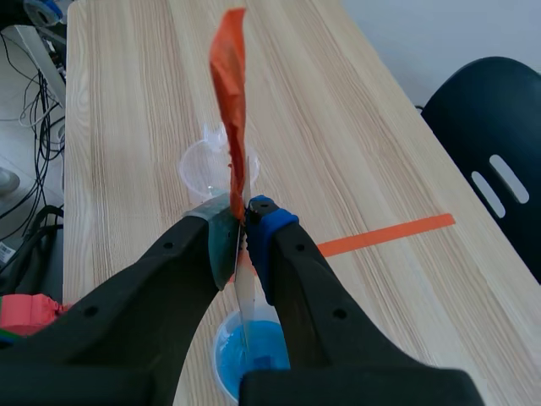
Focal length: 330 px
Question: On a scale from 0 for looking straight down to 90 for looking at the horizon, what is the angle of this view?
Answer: approx. 30°

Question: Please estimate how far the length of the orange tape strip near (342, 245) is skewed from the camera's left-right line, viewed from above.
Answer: approx. 16°

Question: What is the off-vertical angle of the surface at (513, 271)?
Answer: approx. 90°

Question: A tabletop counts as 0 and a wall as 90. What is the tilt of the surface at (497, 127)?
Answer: approx. 74°

